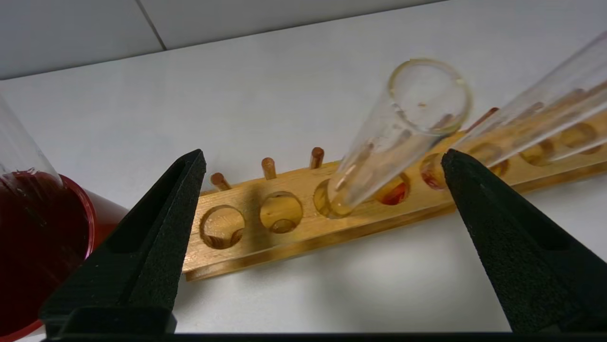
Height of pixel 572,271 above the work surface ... 17.5 cm
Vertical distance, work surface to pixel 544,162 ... 8.8 cm
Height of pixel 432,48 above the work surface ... 0.0 cm
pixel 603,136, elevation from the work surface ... 8.5 cm
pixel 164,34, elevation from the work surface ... 1.7 cm
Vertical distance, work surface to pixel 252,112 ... 0.0 cm
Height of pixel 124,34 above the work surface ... 2.5 cm
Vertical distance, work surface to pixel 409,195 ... 8.8 cm
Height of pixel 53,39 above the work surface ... 3.2 cm
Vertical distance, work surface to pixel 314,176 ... 9.1 cm
